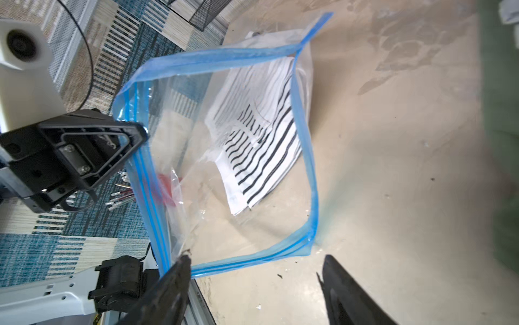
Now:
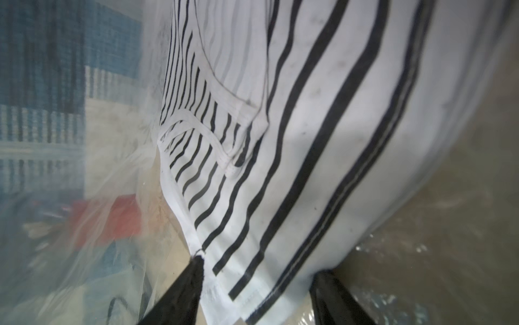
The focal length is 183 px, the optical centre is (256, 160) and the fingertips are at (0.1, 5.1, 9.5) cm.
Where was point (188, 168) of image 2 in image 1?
[233, 146]
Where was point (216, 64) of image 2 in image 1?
[258, 105]
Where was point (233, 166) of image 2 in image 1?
[257, 143]
